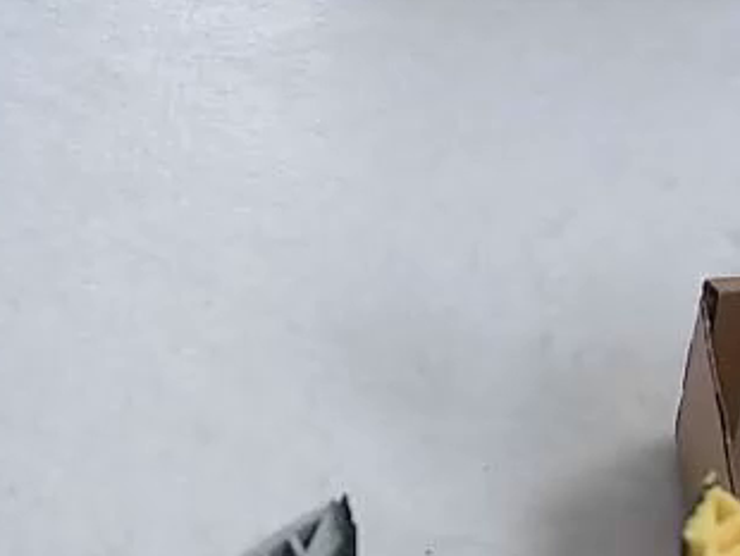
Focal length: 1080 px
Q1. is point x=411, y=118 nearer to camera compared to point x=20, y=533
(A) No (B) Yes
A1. (A)

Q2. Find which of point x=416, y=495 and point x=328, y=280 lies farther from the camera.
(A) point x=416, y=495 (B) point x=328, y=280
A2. (B)

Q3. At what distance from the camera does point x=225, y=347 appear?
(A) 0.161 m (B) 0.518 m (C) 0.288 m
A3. (C)

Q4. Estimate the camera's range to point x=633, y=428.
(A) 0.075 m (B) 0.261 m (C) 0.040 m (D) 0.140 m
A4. (B)

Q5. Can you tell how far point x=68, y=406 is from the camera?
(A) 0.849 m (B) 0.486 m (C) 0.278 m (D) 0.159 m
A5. (C)

